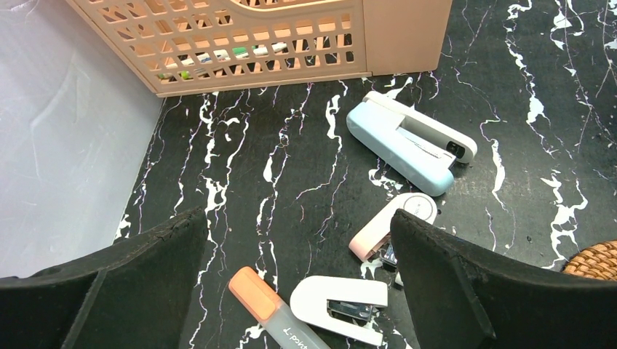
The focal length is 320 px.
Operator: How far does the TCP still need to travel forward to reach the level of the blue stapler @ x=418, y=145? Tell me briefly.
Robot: About 10.0 centimetres.
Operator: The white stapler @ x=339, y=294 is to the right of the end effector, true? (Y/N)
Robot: Y
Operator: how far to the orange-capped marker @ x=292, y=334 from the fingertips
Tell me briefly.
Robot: Around 11.7 centimetres to the orange-capped marker @ x=292, y=334.
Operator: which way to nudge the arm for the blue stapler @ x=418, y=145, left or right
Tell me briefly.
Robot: It's right for the blue stapler @ x=418, y=145.
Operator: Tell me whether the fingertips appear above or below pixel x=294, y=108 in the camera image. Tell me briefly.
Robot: The fingertips appear below pixel x=294, y=108 in the camera image.
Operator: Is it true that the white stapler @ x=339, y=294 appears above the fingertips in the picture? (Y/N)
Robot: N.
